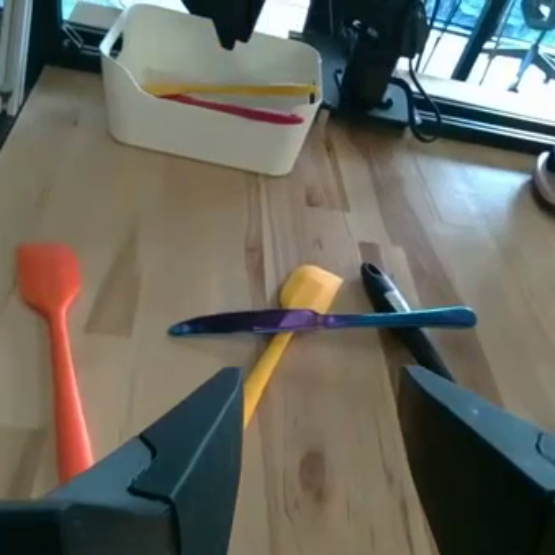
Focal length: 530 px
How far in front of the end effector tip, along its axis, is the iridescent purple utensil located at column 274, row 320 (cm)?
25 cm
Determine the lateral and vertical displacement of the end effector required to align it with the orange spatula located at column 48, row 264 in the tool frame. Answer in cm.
17 cm left, 5 cm down
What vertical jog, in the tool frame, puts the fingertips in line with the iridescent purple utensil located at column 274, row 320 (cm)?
9 cm down
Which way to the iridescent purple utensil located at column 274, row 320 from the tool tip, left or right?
Left
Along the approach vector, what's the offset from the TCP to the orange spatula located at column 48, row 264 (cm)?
26 cm
